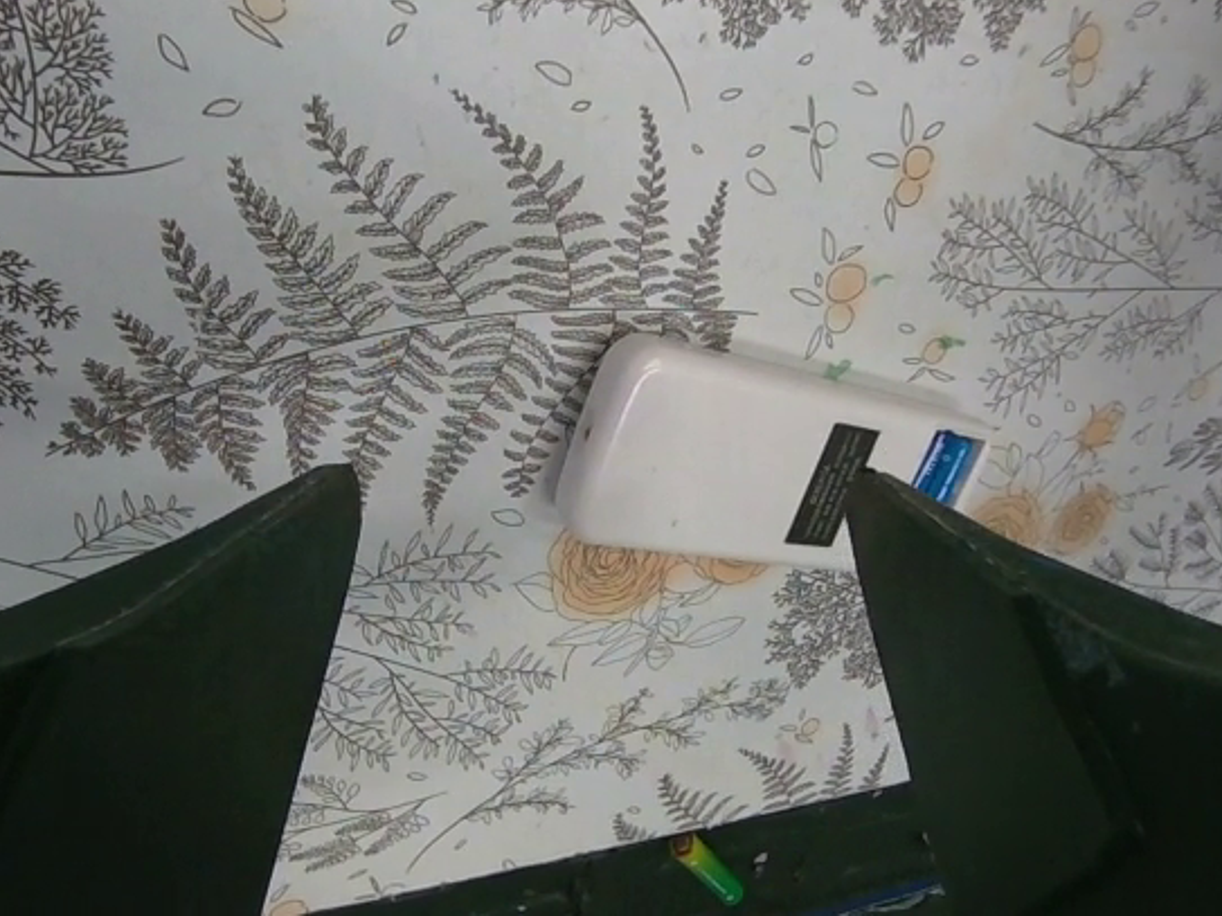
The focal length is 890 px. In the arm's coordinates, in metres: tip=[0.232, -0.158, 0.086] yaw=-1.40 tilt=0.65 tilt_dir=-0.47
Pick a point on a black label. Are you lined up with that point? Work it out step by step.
Black label: pixel (847, 448)
Where the gripper would land if it went straight down: (485, 361)
Error right in the image: about 0.094 m
Error up in the image: about -0.031 m
Image right, in the arm's axes = (cos(yaw), sin(yaw)) = (cos(-1.40), sin(-1.40)) = (0.170, -0.985)
Image up, in the arm's axes = (-sin(yaw), cos(yaw)) = (0.985, 0.170)
Move = error right * image right + error up * image up = 0.094 * (0.170, -0.985) + (-0.031) * (0.985, 0.170) = (-0.015, -0.098) m
Goal = tip + move = (0.232, -0.158) + (-0.015, -0.098) = (0.217, -0.256) m
Length of the move = sqrt((-0.015)^2 + (-0.098)^2) = 0.099 m
Lined up (within 0.02 m)? 0.099 >= 0.02, so no
